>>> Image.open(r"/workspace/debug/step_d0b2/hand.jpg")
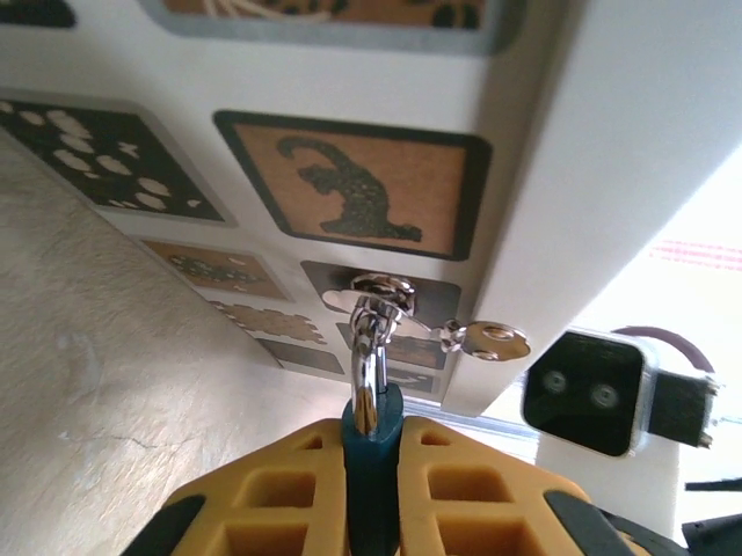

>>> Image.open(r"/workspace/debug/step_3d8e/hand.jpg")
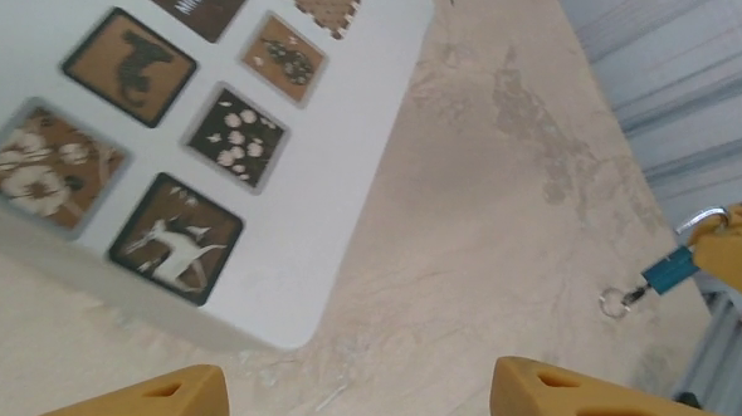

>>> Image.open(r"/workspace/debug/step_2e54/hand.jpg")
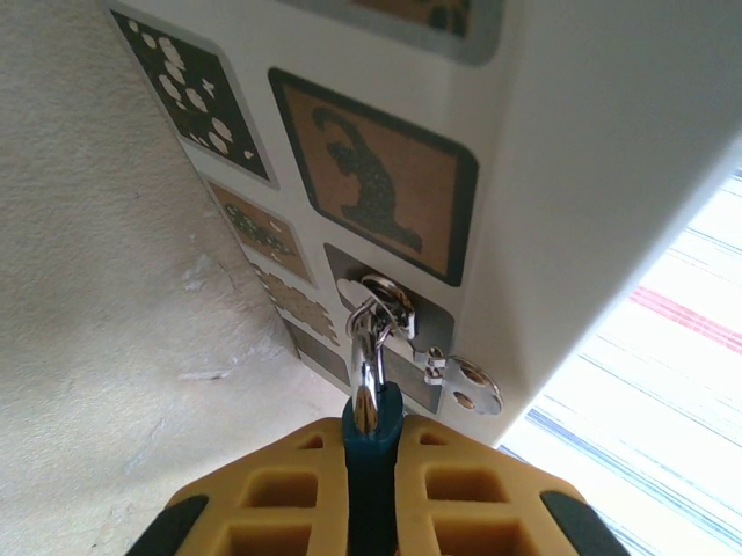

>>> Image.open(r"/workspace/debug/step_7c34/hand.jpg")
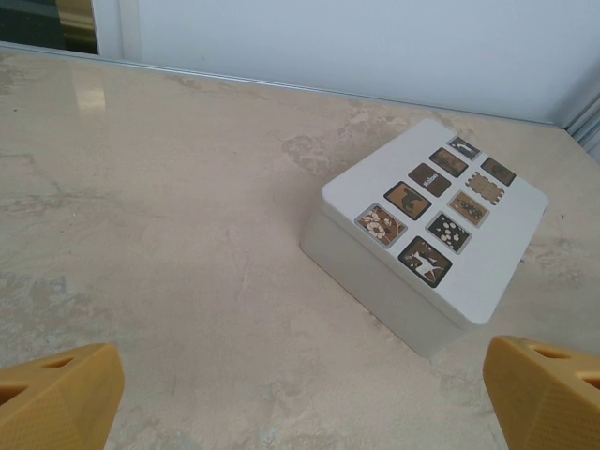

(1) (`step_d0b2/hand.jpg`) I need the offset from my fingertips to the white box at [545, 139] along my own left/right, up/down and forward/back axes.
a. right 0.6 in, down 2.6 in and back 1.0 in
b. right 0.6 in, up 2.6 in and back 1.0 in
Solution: b
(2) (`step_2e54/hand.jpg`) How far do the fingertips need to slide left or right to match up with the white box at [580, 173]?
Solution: Right 0.8 in.
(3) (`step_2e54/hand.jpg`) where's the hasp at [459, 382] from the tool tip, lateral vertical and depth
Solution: Right 0.8 in, up 0.3 in and forward 0.4 in.
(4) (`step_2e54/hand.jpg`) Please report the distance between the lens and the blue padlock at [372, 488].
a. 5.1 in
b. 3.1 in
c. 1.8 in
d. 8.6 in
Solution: b
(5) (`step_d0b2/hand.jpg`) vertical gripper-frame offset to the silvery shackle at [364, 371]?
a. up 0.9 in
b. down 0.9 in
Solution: a
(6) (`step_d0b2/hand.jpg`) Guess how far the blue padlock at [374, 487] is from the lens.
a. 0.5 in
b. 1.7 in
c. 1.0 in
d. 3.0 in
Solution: d
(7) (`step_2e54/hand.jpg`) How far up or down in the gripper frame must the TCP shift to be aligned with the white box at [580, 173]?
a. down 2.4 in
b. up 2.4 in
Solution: b
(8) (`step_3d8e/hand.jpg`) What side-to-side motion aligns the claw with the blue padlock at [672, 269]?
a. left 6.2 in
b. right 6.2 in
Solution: b
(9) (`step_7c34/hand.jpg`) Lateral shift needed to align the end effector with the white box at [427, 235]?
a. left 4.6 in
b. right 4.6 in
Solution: b
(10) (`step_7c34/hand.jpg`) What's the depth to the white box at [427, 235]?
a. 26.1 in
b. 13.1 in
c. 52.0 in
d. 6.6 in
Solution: b
